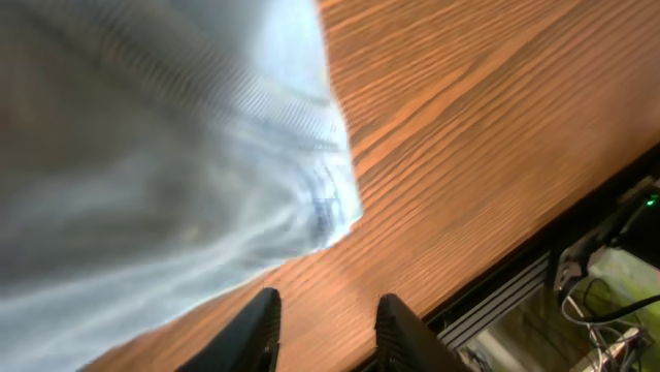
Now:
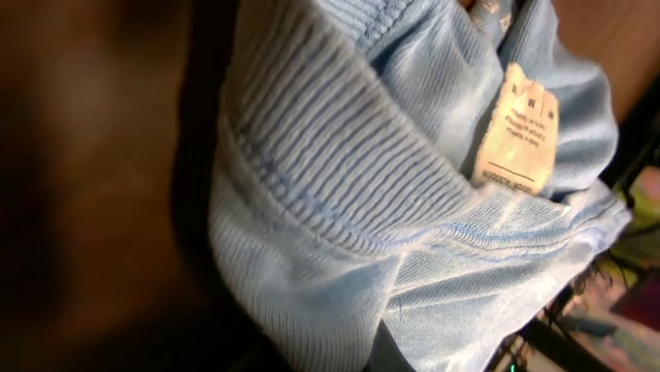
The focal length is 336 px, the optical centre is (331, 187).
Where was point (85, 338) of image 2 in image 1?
out of view
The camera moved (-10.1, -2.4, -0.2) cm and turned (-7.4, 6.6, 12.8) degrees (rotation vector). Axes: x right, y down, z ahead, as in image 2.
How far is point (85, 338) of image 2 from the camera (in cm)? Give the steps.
Match in image 1: out of view, so can't triangulate
Depth ≈ 6.2 cm
